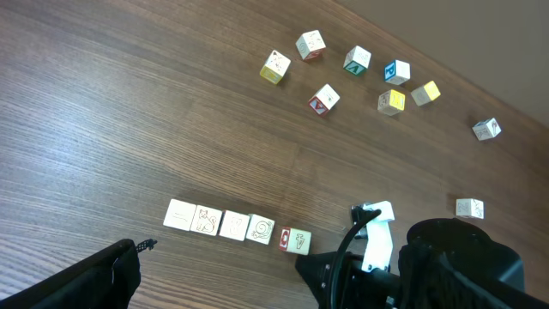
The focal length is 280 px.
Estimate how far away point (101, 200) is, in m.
0.315
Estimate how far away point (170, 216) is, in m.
0.308
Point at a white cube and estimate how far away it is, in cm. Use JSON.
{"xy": [486, 129], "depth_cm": 52.8}
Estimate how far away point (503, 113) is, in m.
0.593
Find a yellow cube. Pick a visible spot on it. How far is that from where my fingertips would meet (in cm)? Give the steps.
Where the fingertips would meet: pixel (272, 253), depth ~ 9.5 cm
Yellow cube: pixel (391, 99), depth ~ 45.2 cm
Ahead = object depth - fingertip depth = 45.2 - 9.5 = 35.7 cm
Right of the fingertips ~ 19.0 cm
Down from the fingertips ~ -12.5 cm
Distance = sqrt(ahead**2 + right**2 + down**2) = sqrt(35.7**2 + 19.0**2 + (-12.5)**2) = 42.3 cm
